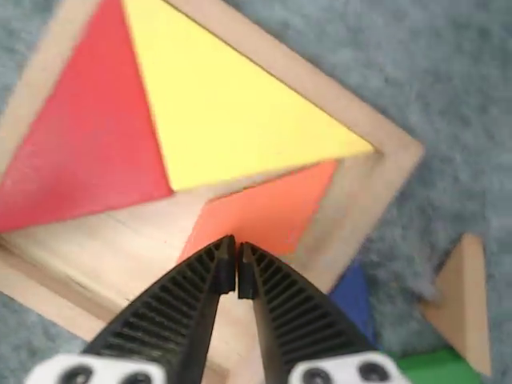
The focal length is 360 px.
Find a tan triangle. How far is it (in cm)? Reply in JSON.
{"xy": [464, 307], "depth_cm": 11.9}
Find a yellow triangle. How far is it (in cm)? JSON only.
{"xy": [233, 112], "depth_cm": 12.1}
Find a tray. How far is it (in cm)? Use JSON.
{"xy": [400, 151], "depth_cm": 12.1}
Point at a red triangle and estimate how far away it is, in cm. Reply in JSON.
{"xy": [81, 153], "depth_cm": 12.3}
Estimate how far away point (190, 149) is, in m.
0.123
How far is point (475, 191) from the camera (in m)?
0.128
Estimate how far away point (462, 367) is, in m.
0.131
